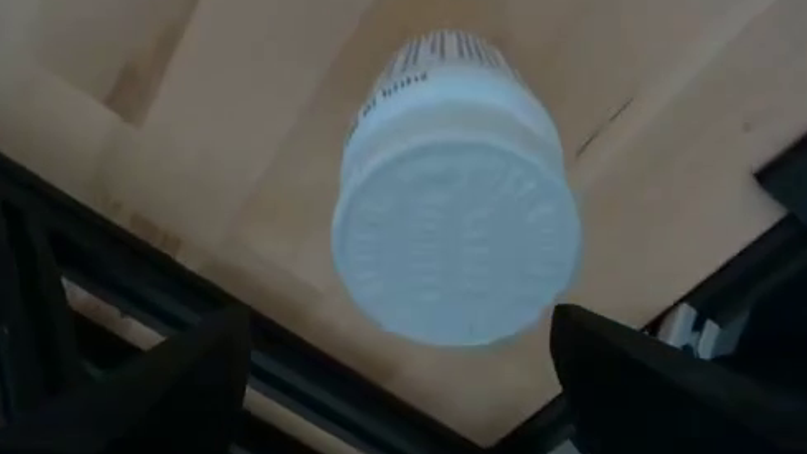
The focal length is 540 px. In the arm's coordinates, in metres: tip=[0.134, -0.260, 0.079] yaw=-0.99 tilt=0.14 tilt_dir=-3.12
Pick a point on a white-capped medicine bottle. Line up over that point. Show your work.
White-capped medicine bottle: pixel (456, 233)
Where the gripper would land: (409, 322)
Offset right in the image ≈ 0.008 m
Offset up in the image ≈ 0.021 m
Image right, in the arm's axes = (cos(yaw), sin(yaw)) = (cos(-0.99), sin(-0.99)) = (0.549, -0.836)
Image up, in the arm's axes = (-sin(yaw), cos(yaw)) = (0.836, 0.549)
Move = offset right × image right + offset up × image up = 0.008 × (0.549, -0.836) + 0.021 × (0.836, 0.549) = (0.022, 0.005) m
Target = tip + move = (0.134, -0.260) + (0.022, 0.005) = (0.156, -0.255) m
Length of the move = √(0.022² + 0.005²) = 0.023 m
Already lined up (within 0.02 m)? 0.023 ≥ 0.02, so no
